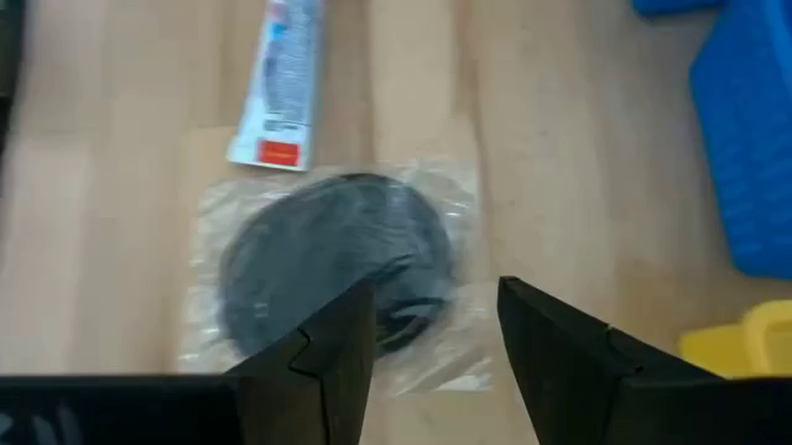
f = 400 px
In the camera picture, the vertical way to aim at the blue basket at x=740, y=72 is up.
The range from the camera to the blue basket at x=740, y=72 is thirteen centimetres.
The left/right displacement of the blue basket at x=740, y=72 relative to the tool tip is ten centimetres right.
